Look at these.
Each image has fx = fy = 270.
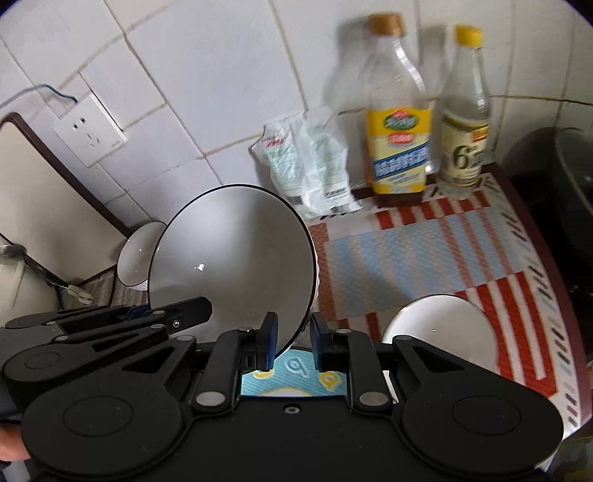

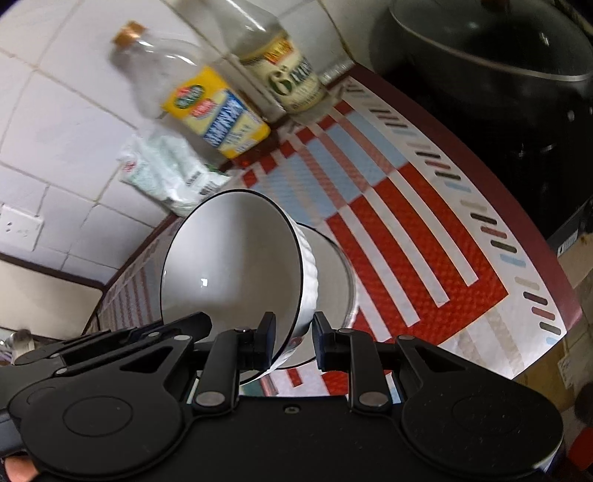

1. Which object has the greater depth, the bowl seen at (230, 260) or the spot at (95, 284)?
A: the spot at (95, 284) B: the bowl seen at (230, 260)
A
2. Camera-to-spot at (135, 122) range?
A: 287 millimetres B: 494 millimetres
A
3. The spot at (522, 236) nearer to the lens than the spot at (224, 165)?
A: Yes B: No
A
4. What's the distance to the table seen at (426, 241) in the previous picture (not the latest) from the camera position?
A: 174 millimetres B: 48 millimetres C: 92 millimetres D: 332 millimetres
D
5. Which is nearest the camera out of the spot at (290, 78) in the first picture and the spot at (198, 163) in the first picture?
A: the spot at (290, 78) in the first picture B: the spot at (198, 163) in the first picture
A
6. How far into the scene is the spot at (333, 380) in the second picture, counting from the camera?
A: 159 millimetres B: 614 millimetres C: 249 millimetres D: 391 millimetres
C
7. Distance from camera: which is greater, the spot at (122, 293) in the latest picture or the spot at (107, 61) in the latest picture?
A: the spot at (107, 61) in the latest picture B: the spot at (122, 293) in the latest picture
B
